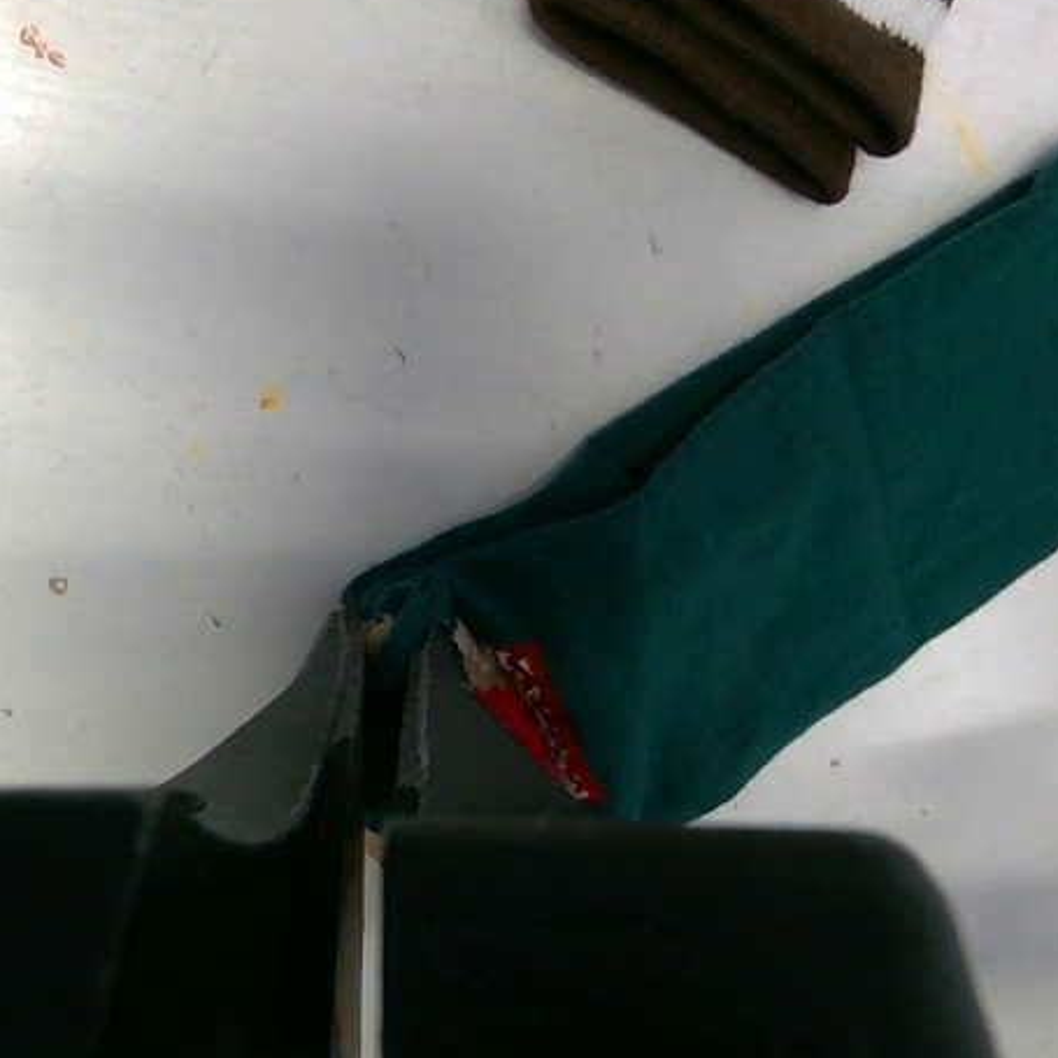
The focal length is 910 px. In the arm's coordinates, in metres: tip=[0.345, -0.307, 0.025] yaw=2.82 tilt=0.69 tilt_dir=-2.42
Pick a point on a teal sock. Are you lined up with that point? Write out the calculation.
Teal sock: at (812, 547)
Spot straight below the gripper: (375, 609)
Error right in the picture ~ 0.087 m
Error up in the picture ~ 0.005 m
Picture right, in the arm's axes = (cos(yaw), sin(yaw)) = (cos(2.82), sin(2.82)) = (-0.949, 0.316)
Picture up, in the arm's axes = (-sin(yaw), cos(yaw)) = (-0.316, -0.949)
Move = error right * picture right + error up * picture up = 0.087 * (-0.949, 0.316) + 0.005 * (-0.316, -0.949) = (-0.084, 0.023) m
New position = tip + move = (0.345, -0.307) + (-0.084, 0.023) = (0.261, -0.284) m
Length of the move = sqrt((-0.084)**2 + 0.023**2) = 0.087 m
Lined up (within 0.02 m)? 0.087 >= 0.02, so no
